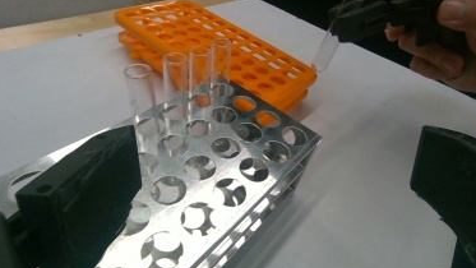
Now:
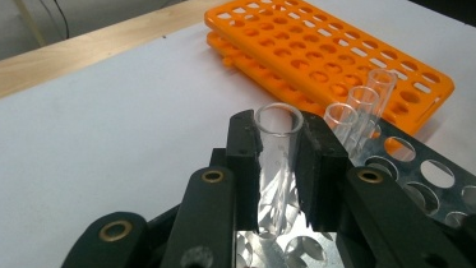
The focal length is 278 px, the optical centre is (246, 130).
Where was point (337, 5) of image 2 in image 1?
[247, 22]
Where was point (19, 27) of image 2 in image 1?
out of view
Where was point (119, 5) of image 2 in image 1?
hidden
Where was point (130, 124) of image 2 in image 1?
[29, 102]
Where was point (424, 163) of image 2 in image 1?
[260, 113]
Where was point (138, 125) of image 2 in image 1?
[37, 103]
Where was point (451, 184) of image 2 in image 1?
[276, 125]
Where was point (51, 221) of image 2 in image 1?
out of view
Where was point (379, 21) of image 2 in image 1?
[281, 35]
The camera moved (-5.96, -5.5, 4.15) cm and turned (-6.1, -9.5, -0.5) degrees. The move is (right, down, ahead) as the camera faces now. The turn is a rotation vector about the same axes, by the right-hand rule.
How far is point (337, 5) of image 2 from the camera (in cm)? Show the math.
In image 1: (247, 22)
Lens distortion: small
Without the rotation = (247, 22) rotated by (6.1, 9.5, 0.5) degrees = (296, -15)
Disparity in x = 296 - 337 = -41 px
Pixels from centre = 296 - 246 = 50 px
Depth = (focal length * move right - pixels from centre * move ahead) / disparity = (278 * (-5.96) - 50 * 4.15) / (-41) = (-1656.88 - 207.5) / (-41) = -1864.38 / (-41) = 45.5 cm
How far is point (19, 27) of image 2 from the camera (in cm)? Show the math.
In image 1: out of view, so can't triangulate
Depth ≈ 148.7 cm
